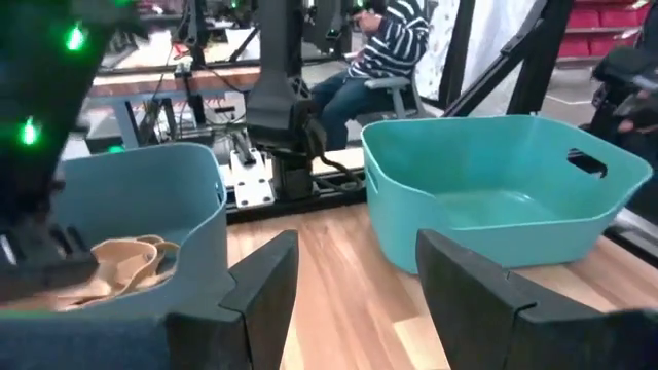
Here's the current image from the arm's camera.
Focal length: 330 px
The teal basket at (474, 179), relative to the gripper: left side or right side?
right
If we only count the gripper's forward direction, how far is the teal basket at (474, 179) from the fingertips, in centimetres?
~37.1 centimetres
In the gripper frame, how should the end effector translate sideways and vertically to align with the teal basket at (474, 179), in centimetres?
right: 20.0 centimetres and down: 10.0 centimetres
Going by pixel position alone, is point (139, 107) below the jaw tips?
no
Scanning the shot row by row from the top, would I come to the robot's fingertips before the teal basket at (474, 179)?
no
